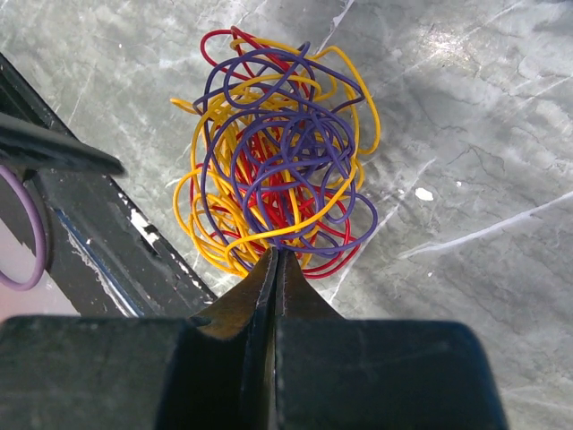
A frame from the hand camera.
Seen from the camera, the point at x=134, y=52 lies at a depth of 22.7 cm.
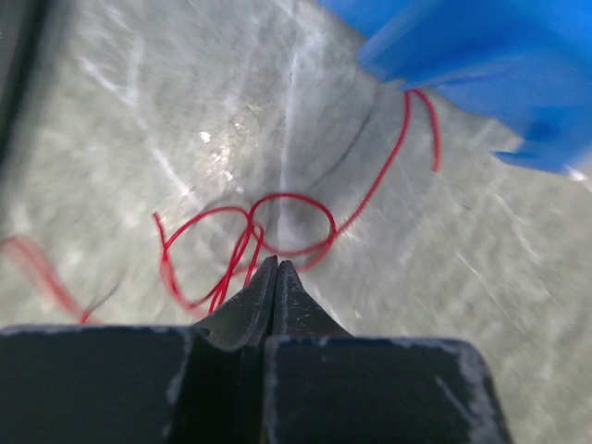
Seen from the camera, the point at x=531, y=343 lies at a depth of 20.1 cm.
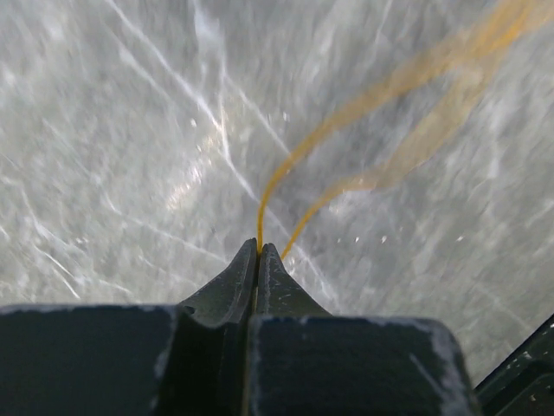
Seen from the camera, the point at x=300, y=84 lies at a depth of 17.7 cm.
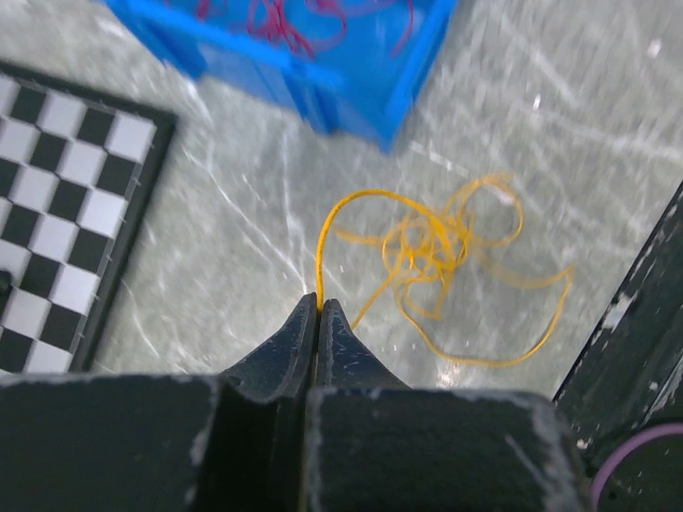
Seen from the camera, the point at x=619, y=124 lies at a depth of 34.8 cm.
